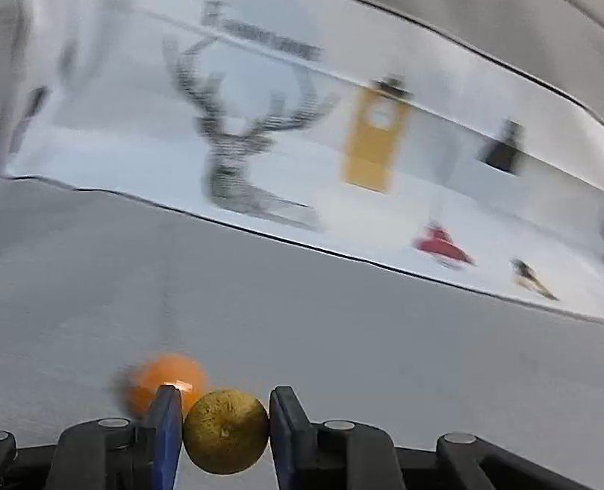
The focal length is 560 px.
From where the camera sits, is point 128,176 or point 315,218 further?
point 315,218

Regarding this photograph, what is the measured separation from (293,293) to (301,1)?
12.50 inches

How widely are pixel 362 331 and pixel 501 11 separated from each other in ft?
1.418

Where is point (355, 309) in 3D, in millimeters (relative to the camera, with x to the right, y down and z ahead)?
(44, 52, 456)

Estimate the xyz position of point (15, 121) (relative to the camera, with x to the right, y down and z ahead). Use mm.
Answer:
(-225, -102, 393)

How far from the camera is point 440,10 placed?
0.584 metres

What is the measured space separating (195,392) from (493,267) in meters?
0.479

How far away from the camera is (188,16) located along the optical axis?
0.512 m

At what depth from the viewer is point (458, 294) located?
1.817ft

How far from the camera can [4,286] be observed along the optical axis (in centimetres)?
30.2

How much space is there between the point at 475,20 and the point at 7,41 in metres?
0.503

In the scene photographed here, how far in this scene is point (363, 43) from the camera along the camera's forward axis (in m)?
0.582

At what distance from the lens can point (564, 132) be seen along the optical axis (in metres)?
0.659

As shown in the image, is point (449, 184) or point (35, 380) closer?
point (35, 380)

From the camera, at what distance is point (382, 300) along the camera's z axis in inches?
19.17

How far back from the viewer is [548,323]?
59.0 cm

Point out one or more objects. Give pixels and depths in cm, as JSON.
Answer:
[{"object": "small round yellow-green fruit", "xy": [227, 433], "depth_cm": 13.2}]

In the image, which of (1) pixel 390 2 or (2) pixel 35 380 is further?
(1) pixel 390 2
